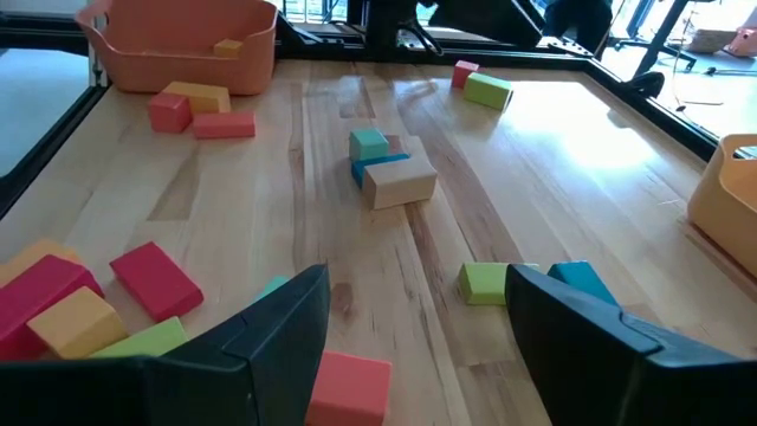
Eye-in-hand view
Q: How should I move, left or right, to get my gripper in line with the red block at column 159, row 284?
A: Left for the red block at column 159, row 284.
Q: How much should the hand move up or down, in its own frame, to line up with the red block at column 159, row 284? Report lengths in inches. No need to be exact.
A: Shift 3 in down.
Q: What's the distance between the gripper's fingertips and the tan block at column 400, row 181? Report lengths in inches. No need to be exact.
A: 9 in in a straight line.
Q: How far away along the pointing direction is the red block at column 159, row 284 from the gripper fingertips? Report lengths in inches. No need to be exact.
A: 5 in along the approach axis.
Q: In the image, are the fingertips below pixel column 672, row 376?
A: No.
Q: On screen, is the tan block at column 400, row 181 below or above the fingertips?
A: In the picture, the tan block at column 400, row 181 is above the fingertips.
